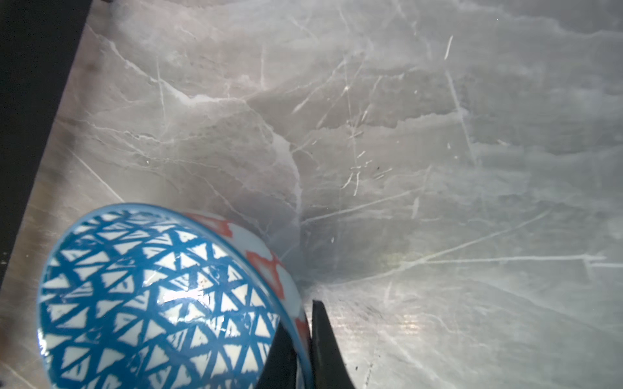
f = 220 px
Query: Which is further off, the surface at x=111, y=164 or the surface at x=468, y=177? Use a full sentence.
Result: Of the surface at x=111, y=164 and the surface at x=468, y=177, the more distant from the viewpoint is the surface at x=111, y=164.
Query: Is the surface at x=147, y=284 nearer than 0.082 meters to the camera or not?
Result: No.
Query: how far apart the surface at x=111, y=164 and the surface at x=441, y=131
Use a full sentence.
Result: The estimated distance from the surface at x=441, y=131 to the surface at x=111, y=164 is 0.207 meters.
Query: What's the range from the camera to the table at x=438, y=134? Use a full sentence.
Result: The table at x=438, y=134 appears at a camera distance of 0.121 meters.
Query: How far into the scene is the surface at x=226, y=207, counting from the camera? Use a full sentence.
Result: The image puts the surface at x=226, y=207 at a depth of 0.137 meters.
Query: Which one is more in the foreground, the surface at x=101, y=355 or the surface at x=132, y=39? Use a full sentence.
Result: Of the surface at x=101, y=355 and the surface at x=132, y=39, the lower depth value goes to the surface at x=101, y=355.
